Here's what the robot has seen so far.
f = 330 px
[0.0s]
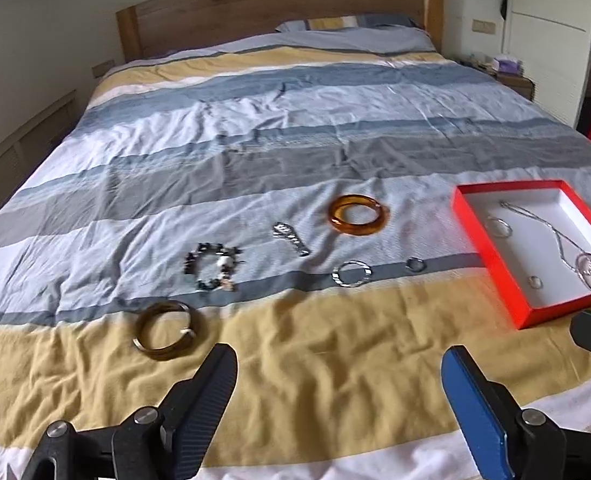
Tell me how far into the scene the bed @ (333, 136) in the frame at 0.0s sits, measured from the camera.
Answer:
Roughly 65.5 cm.
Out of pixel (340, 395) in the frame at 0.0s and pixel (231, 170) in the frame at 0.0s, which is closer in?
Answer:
I'd say pixel (340, 395) in the frame at 0.0s.
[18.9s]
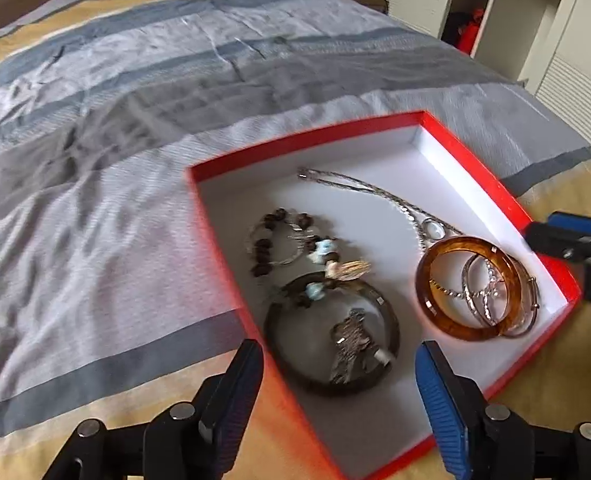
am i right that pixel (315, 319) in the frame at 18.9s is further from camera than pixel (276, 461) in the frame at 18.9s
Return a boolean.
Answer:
true
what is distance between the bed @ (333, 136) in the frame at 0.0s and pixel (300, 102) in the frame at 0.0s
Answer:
~26.1 cm
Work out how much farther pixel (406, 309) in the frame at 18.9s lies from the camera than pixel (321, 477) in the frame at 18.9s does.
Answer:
Roughly 6.0 cm farther from the camera.
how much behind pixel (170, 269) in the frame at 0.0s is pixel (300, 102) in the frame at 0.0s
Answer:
It's 45.3 cm deeper.
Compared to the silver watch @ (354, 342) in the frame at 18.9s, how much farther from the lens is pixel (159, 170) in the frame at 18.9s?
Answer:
Roughly 9.1 cm farther from the camera.
